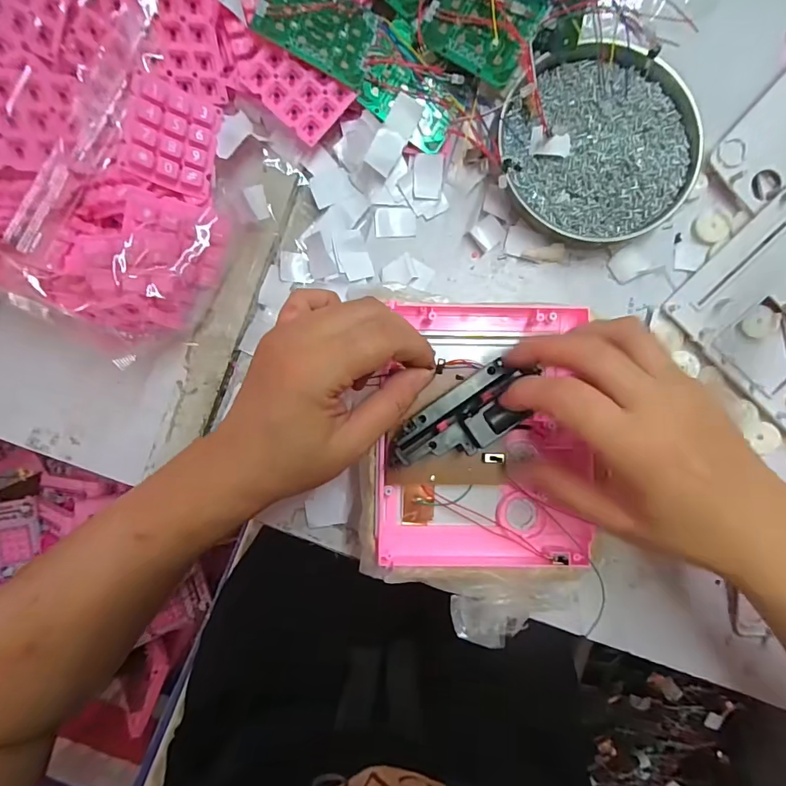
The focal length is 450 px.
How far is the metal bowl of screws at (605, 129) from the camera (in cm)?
31.2
